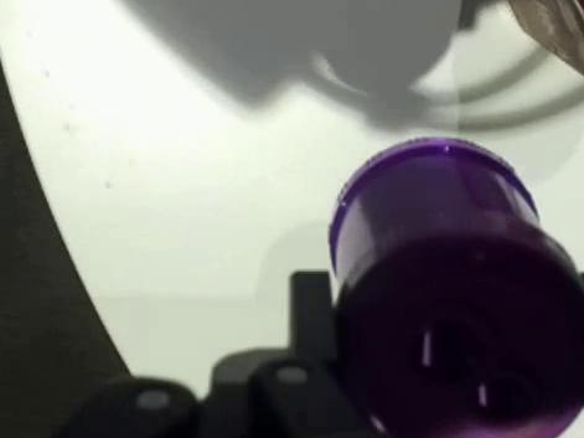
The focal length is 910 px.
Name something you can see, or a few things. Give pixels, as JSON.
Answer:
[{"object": "purple cup", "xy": [442, 205]}]

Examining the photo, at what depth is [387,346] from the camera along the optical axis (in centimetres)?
14.4

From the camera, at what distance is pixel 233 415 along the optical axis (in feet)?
0.41

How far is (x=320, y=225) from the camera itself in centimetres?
33.8

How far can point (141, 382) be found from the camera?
0.12 m

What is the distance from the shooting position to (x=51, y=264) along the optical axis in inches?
48.41

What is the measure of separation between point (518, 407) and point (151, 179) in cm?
20.3

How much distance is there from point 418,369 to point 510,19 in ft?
0.65

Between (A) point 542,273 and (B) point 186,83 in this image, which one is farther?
(B) point 186,83

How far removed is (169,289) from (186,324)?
0.02 metres

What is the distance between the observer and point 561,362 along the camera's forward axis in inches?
5.74

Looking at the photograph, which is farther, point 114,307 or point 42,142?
point 114,307

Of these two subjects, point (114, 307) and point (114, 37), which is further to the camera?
point (114, 307)

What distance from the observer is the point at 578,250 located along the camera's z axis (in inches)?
13.76

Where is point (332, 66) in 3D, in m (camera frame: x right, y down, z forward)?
(0.014, -0.053, 0.313)

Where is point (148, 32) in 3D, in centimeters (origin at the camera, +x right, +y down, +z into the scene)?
(-4.8, -6.2, 30.4)

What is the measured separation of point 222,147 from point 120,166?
3.7 centimetres

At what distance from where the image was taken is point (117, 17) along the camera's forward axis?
0.987 feet
